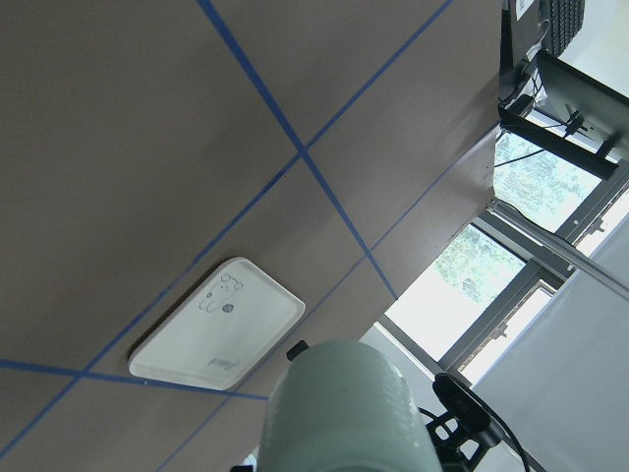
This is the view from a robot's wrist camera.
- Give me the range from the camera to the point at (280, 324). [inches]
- 35.4 inches from the camera.
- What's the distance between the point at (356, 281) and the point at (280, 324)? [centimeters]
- My estimate is 21.5 centimeters.
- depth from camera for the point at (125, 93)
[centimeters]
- Maybe 38.9 centimeters.
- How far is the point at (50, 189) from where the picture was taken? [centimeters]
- That's 40.2 centimeters.
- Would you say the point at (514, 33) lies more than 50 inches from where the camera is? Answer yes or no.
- no
